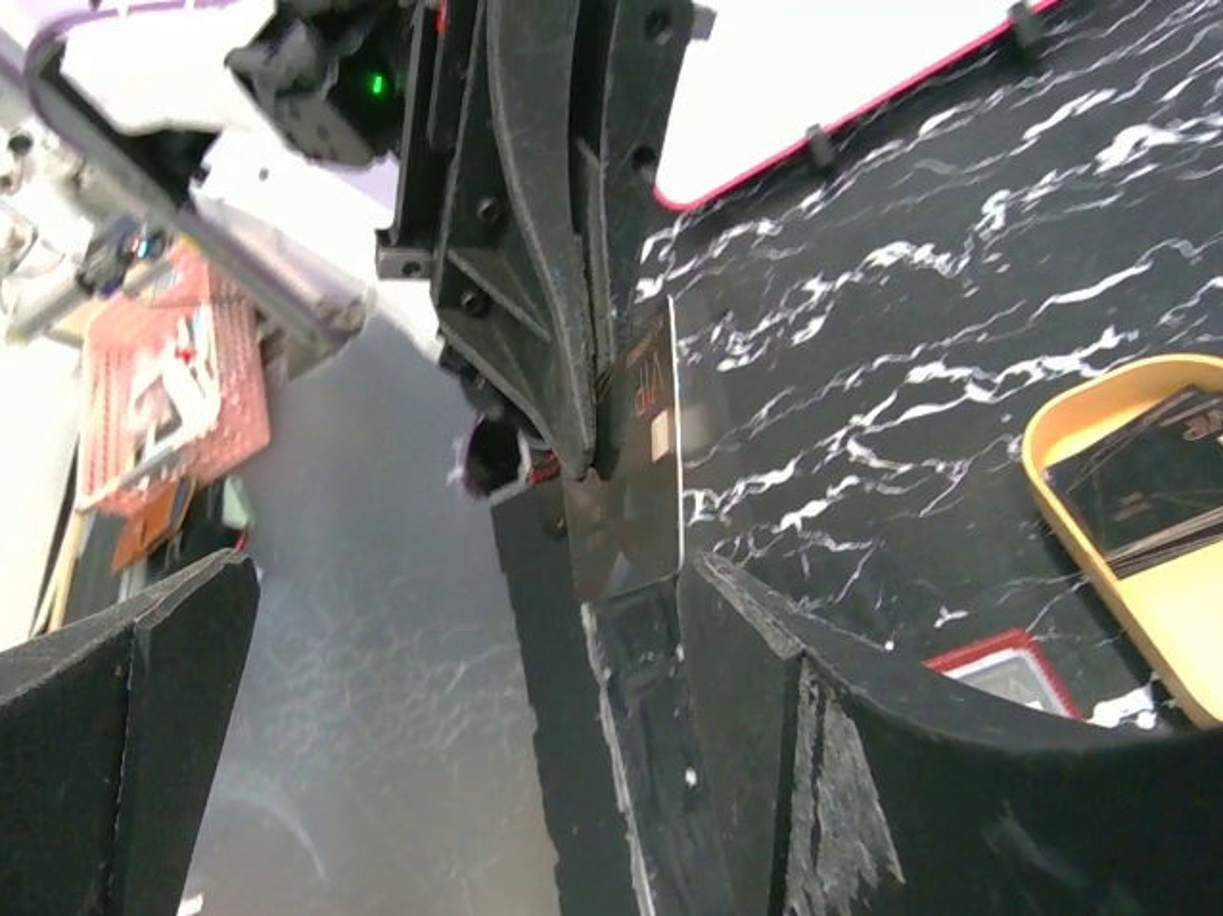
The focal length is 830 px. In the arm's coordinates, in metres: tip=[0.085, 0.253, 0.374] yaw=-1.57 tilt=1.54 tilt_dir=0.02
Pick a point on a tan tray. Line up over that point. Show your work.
Tan tray: pixel (1218, 608)
Spot straight below the gripper: (886, 897)
Error right in the image ≈ 0.177 m
Error up in the image ≈ 0.099 m
Image right, in the arm's axes = (cos(yaw), sin(yaw)) = (cos(-1.57), sin(-1.57)) = (0.001, -1.000)
Image up, in the arm's axes = (-sin(yaw), cos(yaw)) = (1.000, 0.001)
Move = error right * image right + error up * image up = 0.177 * (0.001, -1.000) + 0.099 * (1.000, 0.001) = (0.099, -0.177) m
Target = tip + move = (0.085, 0.253) + (0.099, -0.177) = (0.184, 0.076) m
Length of the move = sqrt(0.099^2 + (-0.177)^2) = 0.203 m
Lined up before moving (within 0.02 m)? 0.203 >= 0.02, so no
